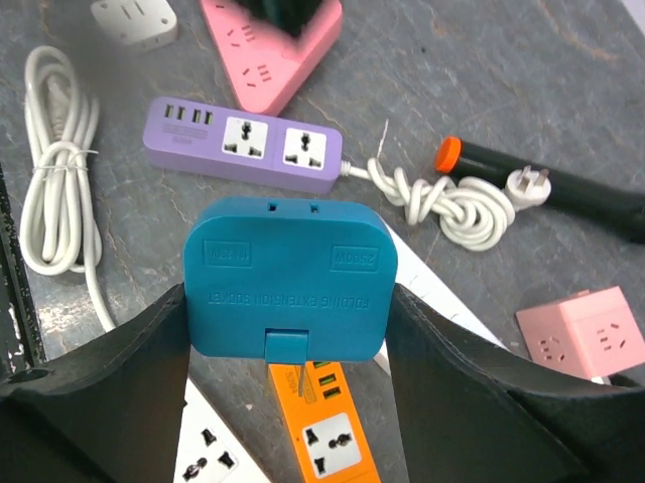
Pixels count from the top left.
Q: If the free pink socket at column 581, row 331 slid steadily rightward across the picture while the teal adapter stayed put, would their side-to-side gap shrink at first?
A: No.
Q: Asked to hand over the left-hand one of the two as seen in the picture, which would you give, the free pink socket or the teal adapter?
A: The teal adapter.
